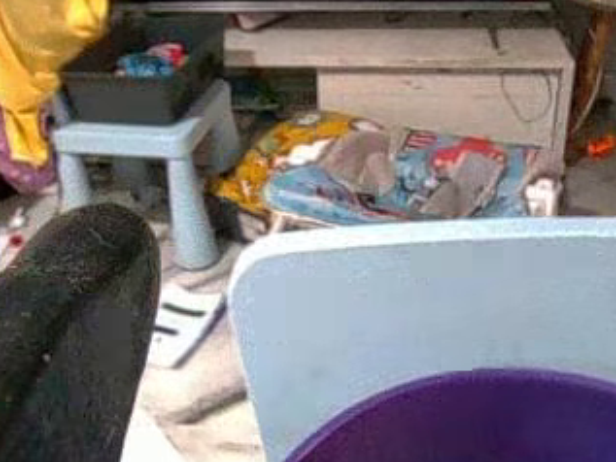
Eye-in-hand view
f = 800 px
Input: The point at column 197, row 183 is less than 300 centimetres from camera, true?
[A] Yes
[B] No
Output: A
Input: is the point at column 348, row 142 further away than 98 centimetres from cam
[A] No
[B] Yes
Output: B
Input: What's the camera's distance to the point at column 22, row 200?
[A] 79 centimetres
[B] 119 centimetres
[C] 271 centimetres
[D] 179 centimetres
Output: D
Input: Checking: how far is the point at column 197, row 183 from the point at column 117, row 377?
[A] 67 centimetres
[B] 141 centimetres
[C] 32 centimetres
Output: B
